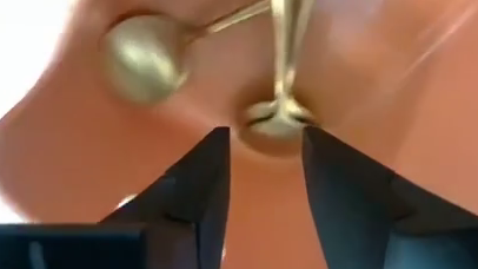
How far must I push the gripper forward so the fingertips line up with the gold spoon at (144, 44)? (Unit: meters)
0.057
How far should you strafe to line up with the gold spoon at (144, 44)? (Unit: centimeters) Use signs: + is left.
4.8
